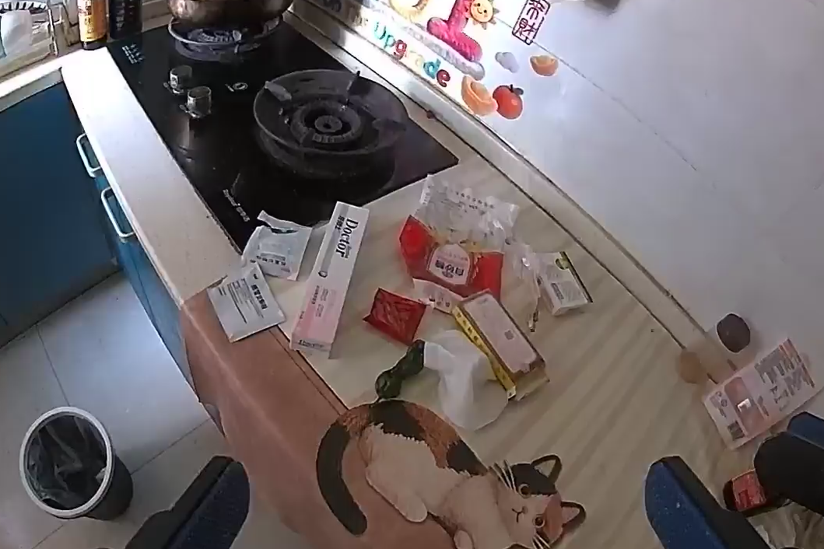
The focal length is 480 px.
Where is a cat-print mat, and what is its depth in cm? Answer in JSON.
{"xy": [443, 476], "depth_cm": 48.3}
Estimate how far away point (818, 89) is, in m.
0.391
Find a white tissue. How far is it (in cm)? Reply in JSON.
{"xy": [465, 386], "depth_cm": 50.5}
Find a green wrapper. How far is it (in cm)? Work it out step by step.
Pixel: (402, 372)
Edges: (377, 397), (424, 350)
Apparent size = √((424 - 377)² + (397 - 350)²) = 66 px
Actual size ≈ 7.6 cm
Distance = focal length · actual size / apparent size = 480 · 7.6 / 66 = 55.3 cm
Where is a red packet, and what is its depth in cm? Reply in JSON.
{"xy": [394, 314], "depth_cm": 56.6}
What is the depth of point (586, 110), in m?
0.641
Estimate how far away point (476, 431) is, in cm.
52.3
